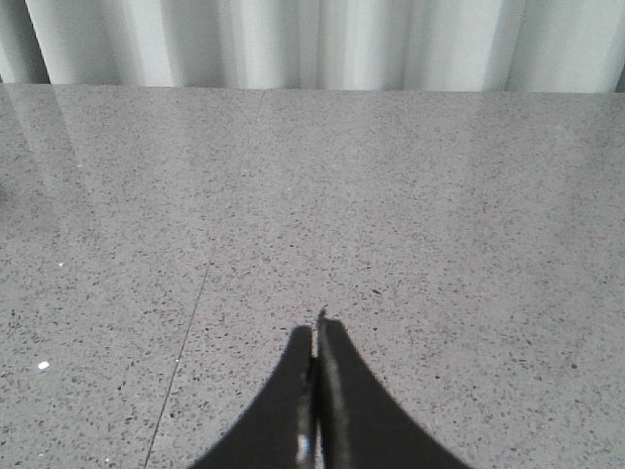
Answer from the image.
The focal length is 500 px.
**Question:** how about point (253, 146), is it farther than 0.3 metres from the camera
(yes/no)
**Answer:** yes

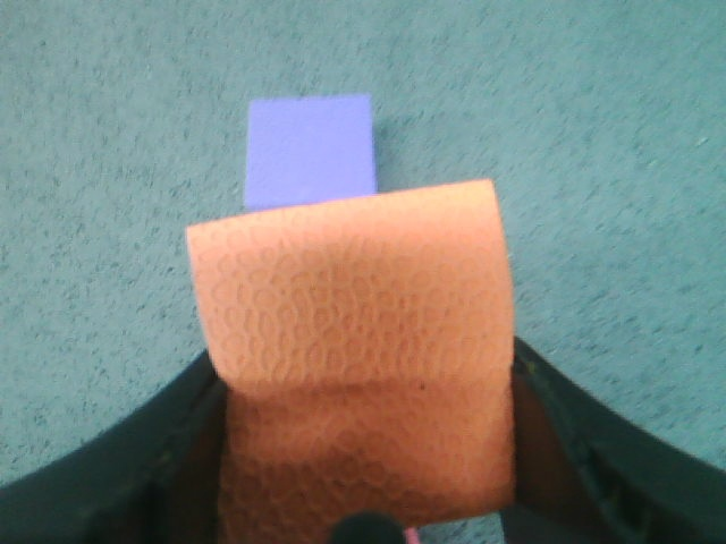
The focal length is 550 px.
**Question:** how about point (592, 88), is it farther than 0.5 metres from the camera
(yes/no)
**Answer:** no

